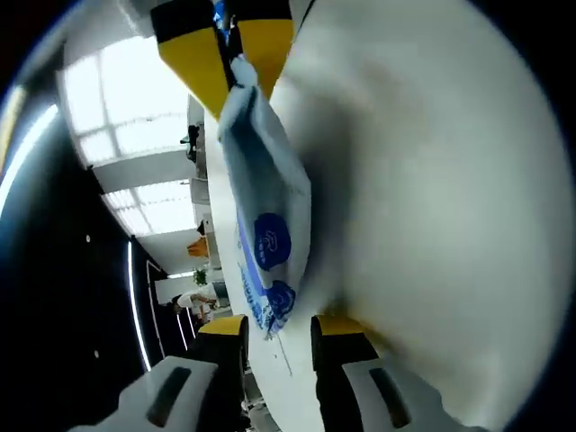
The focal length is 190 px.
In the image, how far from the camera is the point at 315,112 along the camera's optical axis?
10.2 centimetres

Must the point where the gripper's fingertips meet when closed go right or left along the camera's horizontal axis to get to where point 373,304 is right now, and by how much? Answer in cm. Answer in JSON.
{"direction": "right", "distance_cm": 4.7}

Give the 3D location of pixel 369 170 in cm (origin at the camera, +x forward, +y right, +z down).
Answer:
(7.7, 3.8, -2.6)

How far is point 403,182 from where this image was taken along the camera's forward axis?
2.45 inches

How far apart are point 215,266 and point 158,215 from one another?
1.844 meters

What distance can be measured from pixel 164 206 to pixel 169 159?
1.389 metres

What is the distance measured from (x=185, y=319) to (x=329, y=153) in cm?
606.4

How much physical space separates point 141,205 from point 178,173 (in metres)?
1.288

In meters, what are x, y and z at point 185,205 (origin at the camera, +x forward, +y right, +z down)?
(3.776, -2.190, -0.504)

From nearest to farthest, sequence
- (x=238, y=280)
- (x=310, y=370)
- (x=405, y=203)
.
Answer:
(x=405, y=203) < (x=310, y=370) < (x=238, y=280)

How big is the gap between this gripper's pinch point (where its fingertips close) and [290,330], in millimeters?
90

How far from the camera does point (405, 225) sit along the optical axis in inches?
2.54

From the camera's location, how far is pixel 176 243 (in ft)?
15.355

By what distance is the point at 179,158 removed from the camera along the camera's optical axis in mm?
2613

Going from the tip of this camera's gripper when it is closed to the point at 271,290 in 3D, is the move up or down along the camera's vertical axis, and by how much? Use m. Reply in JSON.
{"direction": "up", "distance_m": 0.018}

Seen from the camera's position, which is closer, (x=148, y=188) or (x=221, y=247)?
(x=221, y=247)

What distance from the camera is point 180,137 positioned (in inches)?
90.20

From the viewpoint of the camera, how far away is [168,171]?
9.001 feet

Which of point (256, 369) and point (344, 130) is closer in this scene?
point (344, 130)

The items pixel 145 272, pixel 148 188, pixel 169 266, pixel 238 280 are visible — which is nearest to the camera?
pixel 238 280

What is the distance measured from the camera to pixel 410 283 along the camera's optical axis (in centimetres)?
6.4

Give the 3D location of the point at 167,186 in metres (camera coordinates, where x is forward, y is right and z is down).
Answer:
(3.080, -2.242, -0.798)

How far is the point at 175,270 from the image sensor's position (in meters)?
5.682

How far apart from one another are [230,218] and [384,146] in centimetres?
37.1

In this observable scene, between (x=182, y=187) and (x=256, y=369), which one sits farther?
(x=182, y=187)

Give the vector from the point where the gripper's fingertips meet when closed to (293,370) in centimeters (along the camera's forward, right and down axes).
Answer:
(7.6, 1.4, 13.6)
